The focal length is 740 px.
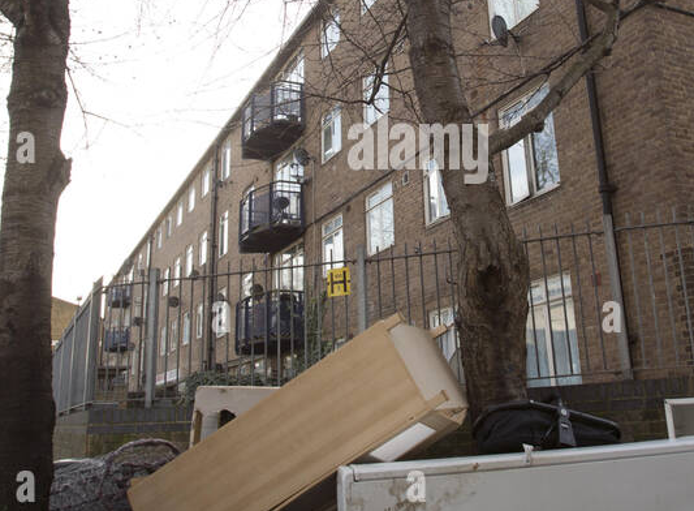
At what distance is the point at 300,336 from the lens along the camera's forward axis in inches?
369

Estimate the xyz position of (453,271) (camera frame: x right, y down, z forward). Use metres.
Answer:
(0.92, 0.13, 6.15)

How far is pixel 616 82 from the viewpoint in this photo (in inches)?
362

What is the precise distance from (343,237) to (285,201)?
9.32 feet

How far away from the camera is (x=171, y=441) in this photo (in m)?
6.50

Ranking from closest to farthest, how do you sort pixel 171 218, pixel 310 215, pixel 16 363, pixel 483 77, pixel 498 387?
pixel 16 363 → pixel 498 387 → pixel 483 77 → pixel 310 215 → pixel 171 218

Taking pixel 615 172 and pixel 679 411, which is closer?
pixel 679 411

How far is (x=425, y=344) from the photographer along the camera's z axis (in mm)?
4622

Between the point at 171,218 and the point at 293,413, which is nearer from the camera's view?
the point at 293,413

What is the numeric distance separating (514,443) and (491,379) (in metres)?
0.86

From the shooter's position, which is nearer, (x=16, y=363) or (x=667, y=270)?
(x=16, y=363)

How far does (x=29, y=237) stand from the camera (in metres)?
4.27

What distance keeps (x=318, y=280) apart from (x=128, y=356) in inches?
162

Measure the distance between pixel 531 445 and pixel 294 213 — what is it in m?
14.7

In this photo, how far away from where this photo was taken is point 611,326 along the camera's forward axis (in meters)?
8.30

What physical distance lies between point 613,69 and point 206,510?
758 cm

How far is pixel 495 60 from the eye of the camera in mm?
11680

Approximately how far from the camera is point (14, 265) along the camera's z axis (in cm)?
423

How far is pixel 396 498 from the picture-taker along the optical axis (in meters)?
3.70

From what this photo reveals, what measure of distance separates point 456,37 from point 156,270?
7.61 m

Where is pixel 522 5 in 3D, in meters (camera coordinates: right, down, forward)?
(2.85, -4.02, 11.38)

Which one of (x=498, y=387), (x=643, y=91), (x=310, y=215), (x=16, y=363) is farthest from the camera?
(x=310, y=215)

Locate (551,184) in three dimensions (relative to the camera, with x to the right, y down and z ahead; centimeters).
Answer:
(297, -103, 1029)
